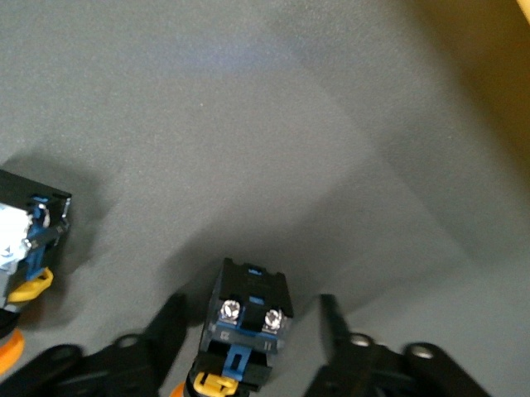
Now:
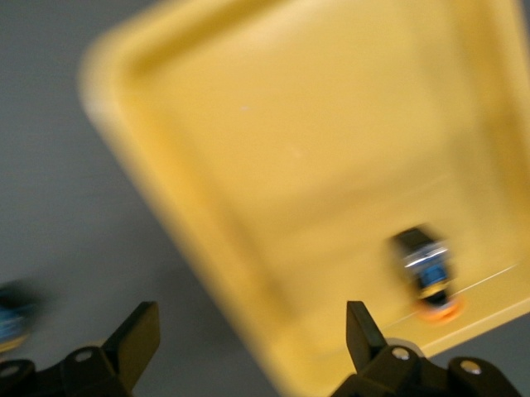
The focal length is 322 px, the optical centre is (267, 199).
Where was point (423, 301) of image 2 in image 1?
out of view
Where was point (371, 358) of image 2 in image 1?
on the gripper
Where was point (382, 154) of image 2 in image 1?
out of view
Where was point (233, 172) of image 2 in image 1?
out of view
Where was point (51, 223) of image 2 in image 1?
out of view
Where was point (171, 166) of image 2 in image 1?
out of view
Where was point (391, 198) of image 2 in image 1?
out of view
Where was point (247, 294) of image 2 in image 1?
out of view
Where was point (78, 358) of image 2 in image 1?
on the gripper
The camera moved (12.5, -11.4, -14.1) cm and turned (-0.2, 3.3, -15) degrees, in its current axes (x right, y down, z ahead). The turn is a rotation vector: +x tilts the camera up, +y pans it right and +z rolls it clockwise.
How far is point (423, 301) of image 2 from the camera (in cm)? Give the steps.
In image 1: out of view, so can't triangulate
Depth: about 25.1 cm
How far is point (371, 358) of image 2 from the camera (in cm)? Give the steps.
In image 1: it moves with the camera, so can't triangulate
Depth: about 11.2 cm
